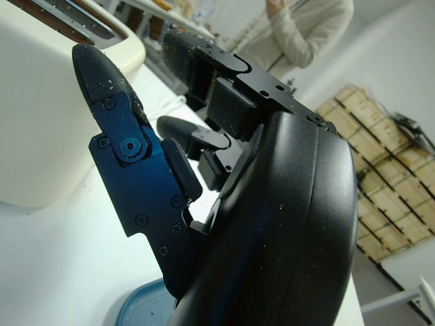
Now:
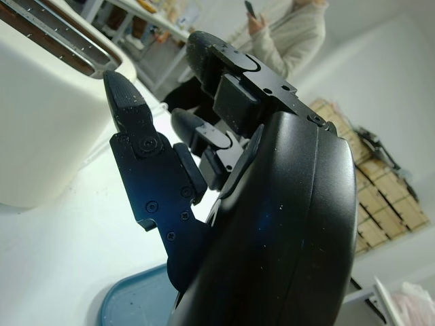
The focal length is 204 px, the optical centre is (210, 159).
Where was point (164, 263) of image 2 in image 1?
hidden
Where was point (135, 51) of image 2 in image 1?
[153, 52]
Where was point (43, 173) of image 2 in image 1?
[46, 169]
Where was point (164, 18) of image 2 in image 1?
[180, 15]
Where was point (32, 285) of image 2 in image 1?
[42, 294]
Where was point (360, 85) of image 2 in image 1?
[394, 67]
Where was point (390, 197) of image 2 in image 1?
[433, 189]
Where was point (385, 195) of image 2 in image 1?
[427, 187]
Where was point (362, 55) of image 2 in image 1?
[394, 34]
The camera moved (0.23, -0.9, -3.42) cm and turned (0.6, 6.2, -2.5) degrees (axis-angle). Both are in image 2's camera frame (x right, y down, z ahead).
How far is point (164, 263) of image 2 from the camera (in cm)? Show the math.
Match in image 1: hidden, so can't triangulate
Depth ≈ 29.0 cm
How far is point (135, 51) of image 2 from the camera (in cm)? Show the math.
Match in image 1: (153, 52)
Lens distortion: small
Without the rotation = (153, 52) rotated by (-0.6, -6.2, 2.5) degrees = (134, 48)
Disparity in y = 48 − 51 = -3 px, too small to triangulate
Depth ≈ 222.6 cm
